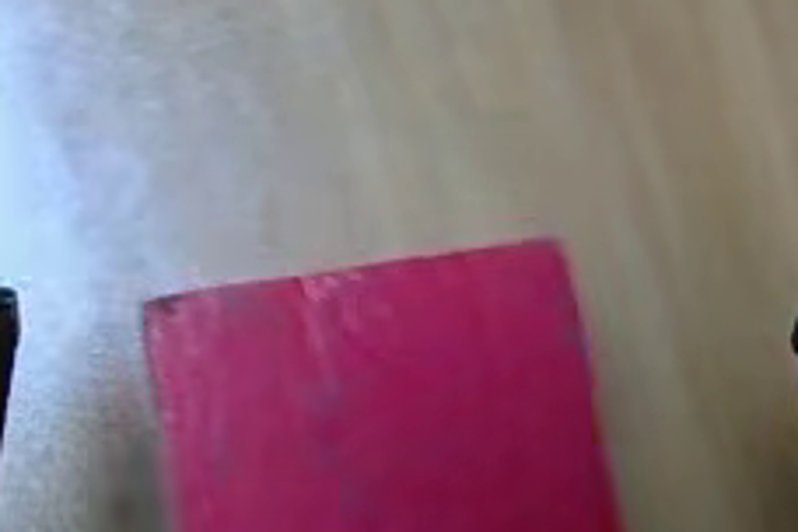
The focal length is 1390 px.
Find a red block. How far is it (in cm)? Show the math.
Position in the image: (393, 495)
Endpoints: (177, 525), (602, 455)
Size in pixels = sqrt((602 - 177)^2 + (525 - 455)^2) = 431 px
True size: about 3.9 cm
Distance from the camera = focal length * true size / size in pixels = 1390 * 3.9 / 431 = 12.6 cm
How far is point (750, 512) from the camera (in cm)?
16.2
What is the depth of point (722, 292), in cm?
16.5
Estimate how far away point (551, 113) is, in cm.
16.7
